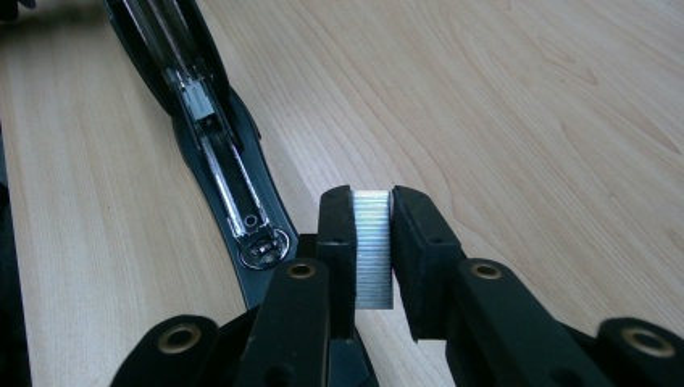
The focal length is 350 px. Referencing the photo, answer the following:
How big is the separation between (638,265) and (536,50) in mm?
177

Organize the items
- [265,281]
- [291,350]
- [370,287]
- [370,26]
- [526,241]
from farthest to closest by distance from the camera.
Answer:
[370,26] > [526,241] > [265,281] > [370,287] > [291,350]

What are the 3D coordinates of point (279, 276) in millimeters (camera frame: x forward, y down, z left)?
(68, 16, 12)

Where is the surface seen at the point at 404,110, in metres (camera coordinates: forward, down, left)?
(0.259, -0.061, -0.046)

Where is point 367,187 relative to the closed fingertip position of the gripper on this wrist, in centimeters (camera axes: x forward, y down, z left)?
(11.9, -1.0, -0.8)

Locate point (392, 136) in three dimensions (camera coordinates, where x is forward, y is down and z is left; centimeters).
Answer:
(24.9, -4.0, -3.7)

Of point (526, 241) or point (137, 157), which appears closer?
point (526, 241)

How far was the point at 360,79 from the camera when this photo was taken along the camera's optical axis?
274mm

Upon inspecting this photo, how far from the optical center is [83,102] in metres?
0.270

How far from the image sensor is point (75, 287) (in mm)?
206

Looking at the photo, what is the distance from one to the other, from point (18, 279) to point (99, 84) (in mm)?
154

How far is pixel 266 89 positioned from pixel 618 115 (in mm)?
260

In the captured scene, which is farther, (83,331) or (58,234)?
(58,234)

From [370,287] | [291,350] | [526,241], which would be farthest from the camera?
[526,241]

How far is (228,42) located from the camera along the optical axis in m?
0.297

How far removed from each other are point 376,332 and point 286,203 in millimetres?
96

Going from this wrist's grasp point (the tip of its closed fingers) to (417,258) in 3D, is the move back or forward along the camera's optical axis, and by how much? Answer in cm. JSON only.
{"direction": "back", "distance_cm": 3.5}

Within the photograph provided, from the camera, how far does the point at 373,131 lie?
25.2 centimetres

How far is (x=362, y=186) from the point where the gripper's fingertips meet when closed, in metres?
0.120

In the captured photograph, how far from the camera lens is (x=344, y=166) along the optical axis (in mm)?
239

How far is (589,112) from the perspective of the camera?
25.4 cm

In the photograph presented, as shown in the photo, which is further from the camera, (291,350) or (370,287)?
(370,287)

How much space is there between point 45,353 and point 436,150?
26.0cm

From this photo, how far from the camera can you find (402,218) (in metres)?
0.090

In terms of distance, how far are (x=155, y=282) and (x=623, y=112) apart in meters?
0.338

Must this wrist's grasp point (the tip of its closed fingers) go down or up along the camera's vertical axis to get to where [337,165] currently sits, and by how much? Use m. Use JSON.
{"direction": "up", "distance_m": 0.026}

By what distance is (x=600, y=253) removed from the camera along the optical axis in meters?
0.207
